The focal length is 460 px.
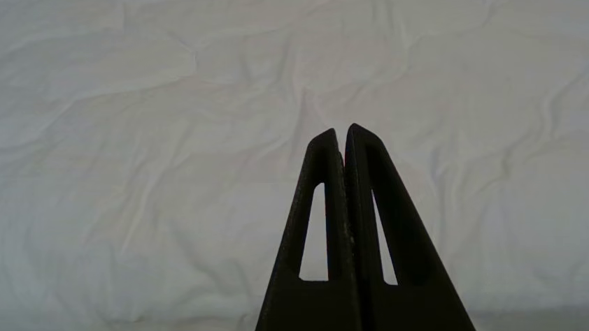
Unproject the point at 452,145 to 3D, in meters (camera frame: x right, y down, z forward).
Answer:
(0.176, -0.023, 0.503)

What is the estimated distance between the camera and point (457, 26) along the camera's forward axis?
0.707m

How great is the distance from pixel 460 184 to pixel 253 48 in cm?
36.8

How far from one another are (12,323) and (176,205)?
177mm

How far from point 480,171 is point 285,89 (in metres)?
0.262

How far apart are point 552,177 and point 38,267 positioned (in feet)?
1.678

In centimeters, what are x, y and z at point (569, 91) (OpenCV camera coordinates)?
(35.1, -9.4, 56.9)

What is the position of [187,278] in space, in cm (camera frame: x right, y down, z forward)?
(-9.7, 10.2, 41.2)

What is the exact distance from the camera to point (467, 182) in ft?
1.519

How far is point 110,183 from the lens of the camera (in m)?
0.478

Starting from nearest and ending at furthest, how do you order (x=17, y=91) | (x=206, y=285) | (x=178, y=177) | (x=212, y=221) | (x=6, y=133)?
(x=206, y=285)
(x=212, y=221)
(x=178, y=177)
(x=6, y=133)
(x=17, y=91)

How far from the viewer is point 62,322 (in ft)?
1.345

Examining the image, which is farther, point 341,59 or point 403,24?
point 403,24

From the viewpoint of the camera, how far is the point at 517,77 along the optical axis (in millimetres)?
596

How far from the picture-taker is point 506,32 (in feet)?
2.253

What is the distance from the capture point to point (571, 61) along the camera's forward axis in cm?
62.1

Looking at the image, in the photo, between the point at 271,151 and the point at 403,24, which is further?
the point at 403,24

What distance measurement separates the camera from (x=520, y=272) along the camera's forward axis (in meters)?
0.402

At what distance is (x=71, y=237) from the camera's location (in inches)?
17.12

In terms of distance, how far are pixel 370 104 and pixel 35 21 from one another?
59.1 centimetres

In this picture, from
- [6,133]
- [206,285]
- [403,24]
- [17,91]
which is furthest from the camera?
[403,24]

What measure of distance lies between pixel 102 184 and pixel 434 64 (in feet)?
1.481

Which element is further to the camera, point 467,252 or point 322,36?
point 322,36
